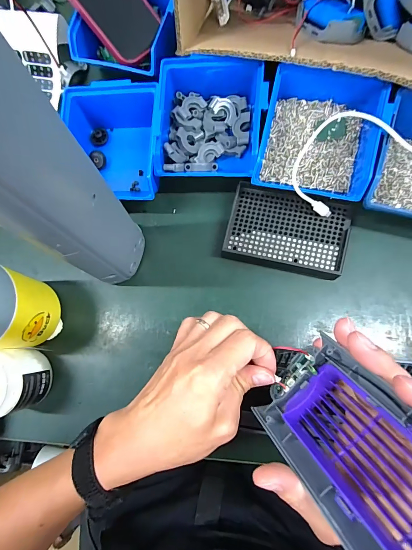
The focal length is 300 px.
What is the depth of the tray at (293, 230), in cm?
35.2
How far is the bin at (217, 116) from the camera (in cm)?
35.5
